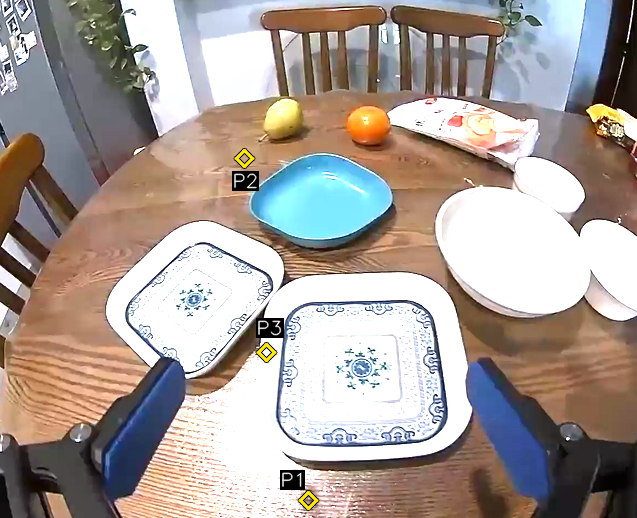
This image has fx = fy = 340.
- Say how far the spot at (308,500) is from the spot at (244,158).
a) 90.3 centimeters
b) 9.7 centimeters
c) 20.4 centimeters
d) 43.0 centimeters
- d)
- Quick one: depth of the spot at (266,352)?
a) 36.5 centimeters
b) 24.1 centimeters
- b)
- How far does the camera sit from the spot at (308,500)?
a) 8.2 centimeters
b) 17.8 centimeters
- b)
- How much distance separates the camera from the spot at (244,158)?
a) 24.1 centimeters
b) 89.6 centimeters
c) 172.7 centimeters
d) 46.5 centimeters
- d)
